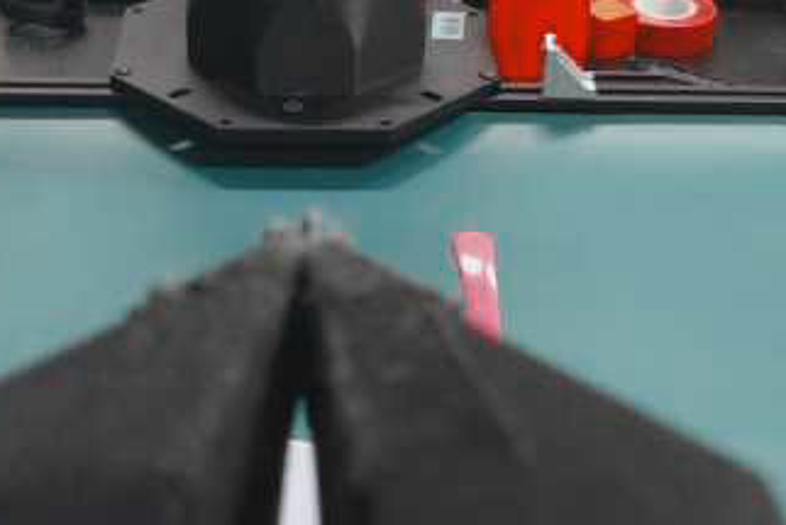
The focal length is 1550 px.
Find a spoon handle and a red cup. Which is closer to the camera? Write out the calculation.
Spoon handle: pixel (474, 286), depth: about 67.6 cm
Red cup: pixel (543, 13), depth: about 86.3 cm
Compare the depths: 67.6 < 86.3
Answer: spoon handle
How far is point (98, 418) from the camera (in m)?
0.075
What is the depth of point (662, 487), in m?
0.069
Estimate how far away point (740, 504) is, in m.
0.068
